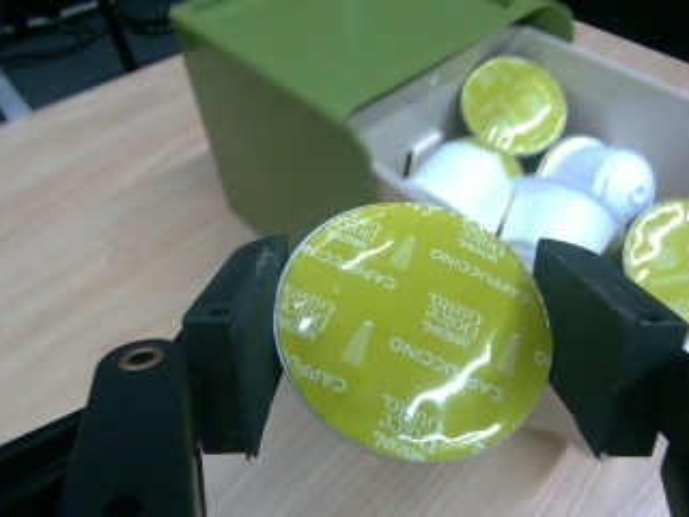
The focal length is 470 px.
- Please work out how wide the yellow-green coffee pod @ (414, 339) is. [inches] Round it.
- 2 in
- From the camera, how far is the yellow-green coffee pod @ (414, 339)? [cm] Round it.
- 8 cm
